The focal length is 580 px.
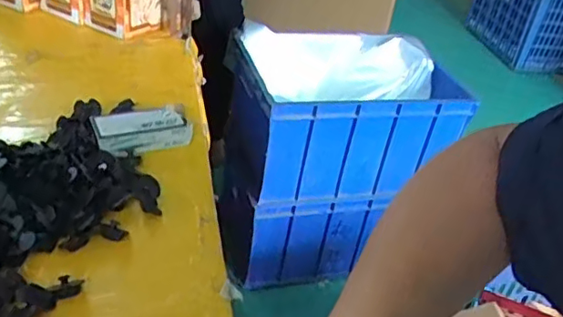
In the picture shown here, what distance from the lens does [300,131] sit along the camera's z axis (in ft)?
4.15

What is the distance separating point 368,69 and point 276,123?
0.37 meters

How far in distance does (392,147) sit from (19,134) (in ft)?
2.84

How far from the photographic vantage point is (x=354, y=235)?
4.801ft

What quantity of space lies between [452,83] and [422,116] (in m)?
0.29

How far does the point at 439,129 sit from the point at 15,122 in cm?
93.6

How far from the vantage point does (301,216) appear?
1.40 meters

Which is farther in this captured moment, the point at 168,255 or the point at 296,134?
the point at 296,134

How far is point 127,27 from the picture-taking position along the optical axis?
97.4cm

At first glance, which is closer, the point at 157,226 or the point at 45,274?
the point at 45,274

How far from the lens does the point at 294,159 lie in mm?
1310

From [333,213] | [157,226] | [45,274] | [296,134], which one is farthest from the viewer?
[333,213]

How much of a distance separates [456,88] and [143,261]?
3.821ft

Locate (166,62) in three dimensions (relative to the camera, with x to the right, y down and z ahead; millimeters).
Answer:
(-184, -153, 930)

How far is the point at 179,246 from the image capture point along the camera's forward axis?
0.58 m

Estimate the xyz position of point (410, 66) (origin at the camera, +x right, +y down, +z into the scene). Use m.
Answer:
(0.324, -0.232, 1.465)

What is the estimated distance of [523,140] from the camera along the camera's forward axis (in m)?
0.38

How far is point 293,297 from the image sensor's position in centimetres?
149.1

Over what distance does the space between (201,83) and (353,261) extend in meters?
0.71

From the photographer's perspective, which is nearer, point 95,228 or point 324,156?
point 95,228

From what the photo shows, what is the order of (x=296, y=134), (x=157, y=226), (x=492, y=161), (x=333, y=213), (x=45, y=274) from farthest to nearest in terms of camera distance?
(x=333, y=213), (x=296, y=134), (x=157, y=226), (x=45, y=274), (x=492, y=161)

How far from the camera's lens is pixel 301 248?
57.31 inches

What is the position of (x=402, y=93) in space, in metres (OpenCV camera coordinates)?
(0.309, -0.167, 1.493)
